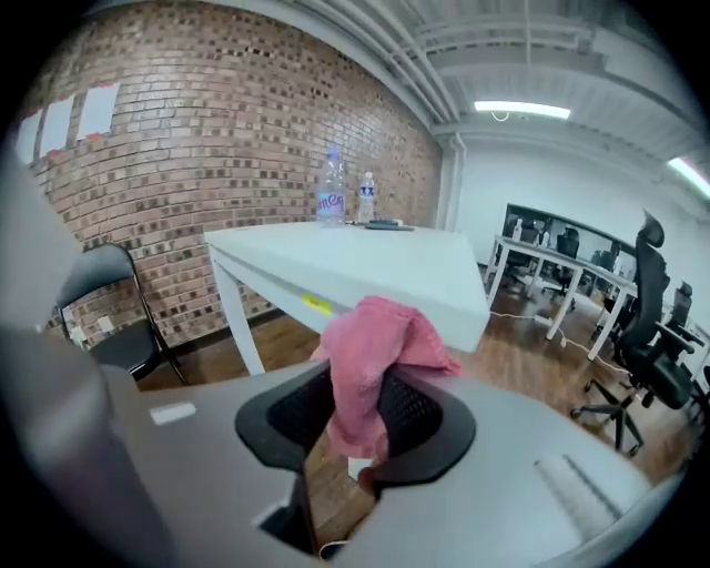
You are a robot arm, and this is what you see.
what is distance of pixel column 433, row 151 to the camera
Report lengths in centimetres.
~249.1 centimetres
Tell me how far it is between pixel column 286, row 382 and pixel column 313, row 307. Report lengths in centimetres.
~9.4 centimetres
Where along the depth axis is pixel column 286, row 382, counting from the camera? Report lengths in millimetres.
~68 millimetres
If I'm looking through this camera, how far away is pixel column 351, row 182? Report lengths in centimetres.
~143.2 centimetres
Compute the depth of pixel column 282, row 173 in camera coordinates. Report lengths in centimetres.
~96.7 centimetres
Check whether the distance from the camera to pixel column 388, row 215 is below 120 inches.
yes
